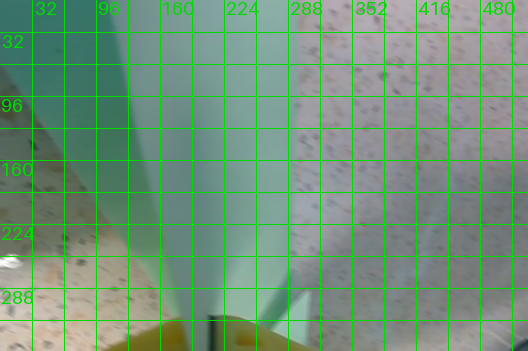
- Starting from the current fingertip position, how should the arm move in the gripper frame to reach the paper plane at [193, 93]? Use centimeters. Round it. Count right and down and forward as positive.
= 0, -4, 4
